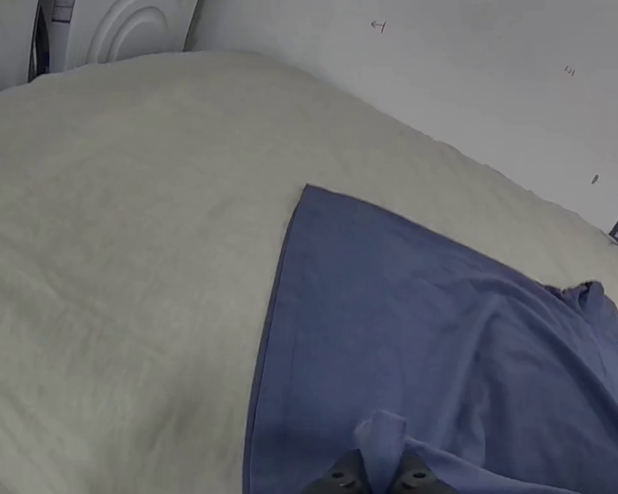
The photo places pixel (x=467, y=196) at a depth of 27 inches.
The distance from the camera to pixel (x=174, y=425) is 7 inches.
Measured point to point, pixel (x=442, y=274) and pixel (x=179, y=458) are 13 inches apart.
The distance between the camera and pixel (x=72, y=234) comes out to 11 inches.
